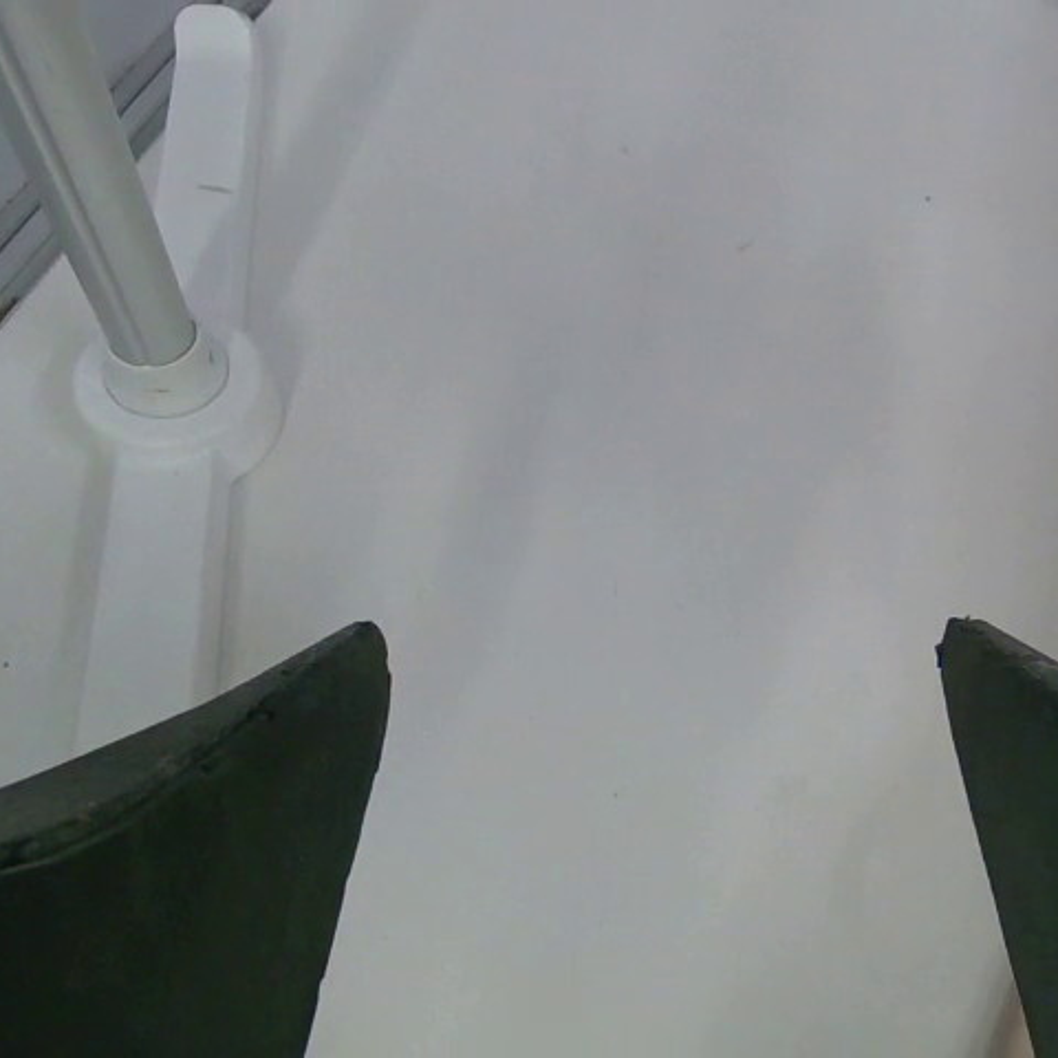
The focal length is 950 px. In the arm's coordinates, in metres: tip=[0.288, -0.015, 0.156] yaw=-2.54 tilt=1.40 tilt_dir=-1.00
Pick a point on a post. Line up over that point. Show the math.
Post: at (91, 199)
Going straight down, the gripper lands at: (588, 846)
Offset right in the picture ≈ -0.136 m
Offset up in the picture ≈ 0.127 m
Picture right, in the arm's axes = (cos(yaw), sin(yaw)) = (cos(-2.54), sin(-2.54)) = (-0.824, -0.566)
Picture up, in the arm's axes = (-sin(yaw), cos(yaw)) = (0.566, -0.824)
Move = offset right × picture right + offset up × picture up = -0.136 × (-0.824, -0.566) + 0.127 × (0.566, -0.824) = (0.184, -0.028) m
New position = tip + move = (0.288, -0.015) + (0.184, -0.028) = (0.472, -0.043) m
Distance to move = √(0.184² + (-0.028)²) = 0.186 m
Lined up before moving (within 0.02 m)? 0.186 ≥ 0.02, so no
